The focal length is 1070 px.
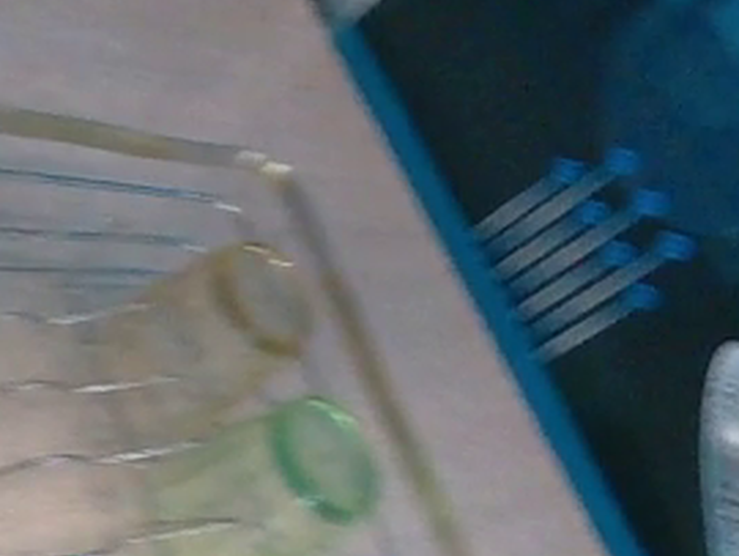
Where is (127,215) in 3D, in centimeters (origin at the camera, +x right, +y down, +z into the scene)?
(-13.5, -3.5, 58.5)

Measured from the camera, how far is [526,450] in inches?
29.63

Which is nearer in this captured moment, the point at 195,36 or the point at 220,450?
the point at 220,450

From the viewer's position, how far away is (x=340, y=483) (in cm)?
43.1

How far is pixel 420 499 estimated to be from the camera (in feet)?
2.080

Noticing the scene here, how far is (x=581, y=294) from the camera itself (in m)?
0.830

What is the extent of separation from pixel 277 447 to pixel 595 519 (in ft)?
1.428

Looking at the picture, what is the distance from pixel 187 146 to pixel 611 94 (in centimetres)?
33.4

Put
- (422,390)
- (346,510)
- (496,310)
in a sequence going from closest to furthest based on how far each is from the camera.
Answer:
(346,510) → (422,390) → (496,310)

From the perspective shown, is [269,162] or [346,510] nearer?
[346,510]

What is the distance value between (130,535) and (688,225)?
48.0 cm

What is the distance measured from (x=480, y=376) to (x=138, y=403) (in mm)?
313

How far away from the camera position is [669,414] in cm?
79.2

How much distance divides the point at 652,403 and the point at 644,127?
0.654 ft

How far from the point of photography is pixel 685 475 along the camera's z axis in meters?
0.786

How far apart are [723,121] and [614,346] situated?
0.175 m

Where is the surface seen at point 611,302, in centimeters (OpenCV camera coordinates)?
(17.6, 1.9, 81.5)

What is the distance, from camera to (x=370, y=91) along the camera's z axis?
35.97 inches

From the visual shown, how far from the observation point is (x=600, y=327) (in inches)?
32.34

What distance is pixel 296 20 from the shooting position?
0.860 metres

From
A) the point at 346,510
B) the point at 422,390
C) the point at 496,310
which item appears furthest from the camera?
the point at 496,310

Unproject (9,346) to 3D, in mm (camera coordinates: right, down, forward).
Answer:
(-166, 31, 476)
